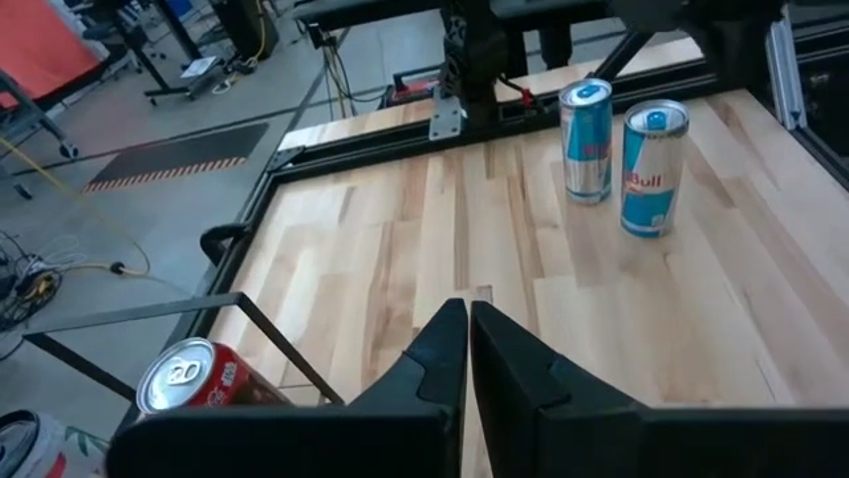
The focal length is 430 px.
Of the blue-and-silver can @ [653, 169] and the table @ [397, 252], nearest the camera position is the blue-and-silver can.
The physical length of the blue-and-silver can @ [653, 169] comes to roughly 5 inches.
